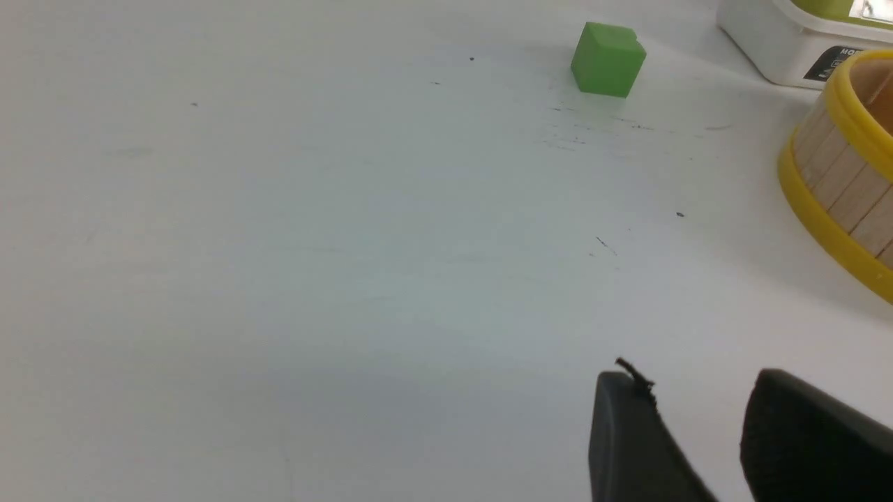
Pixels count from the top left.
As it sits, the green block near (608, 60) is 3.4 centimeters tall.
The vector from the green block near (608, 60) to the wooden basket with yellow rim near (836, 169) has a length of 14.3 centimeters.
